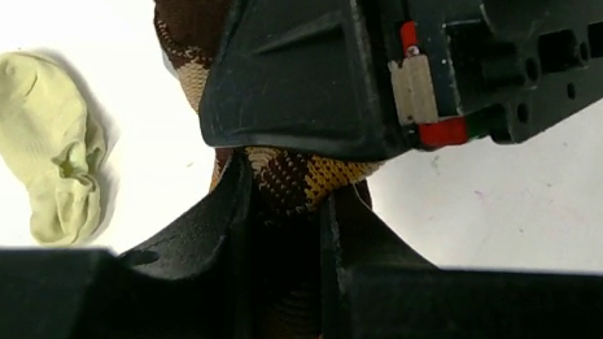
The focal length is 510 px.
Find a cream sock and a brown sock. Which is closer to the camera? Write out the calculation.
Cream sock: at (42, 129), depth ≈ 38.0 cm
Brown sock: at (289, 231), depth ≈ 10.9 cm
Comparison: 10.9 < 38.0
Answer: brown sock
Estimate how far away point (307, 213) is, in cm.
10.9
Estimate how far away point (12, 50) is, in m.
0.419
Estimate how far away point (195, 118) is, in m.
0.355
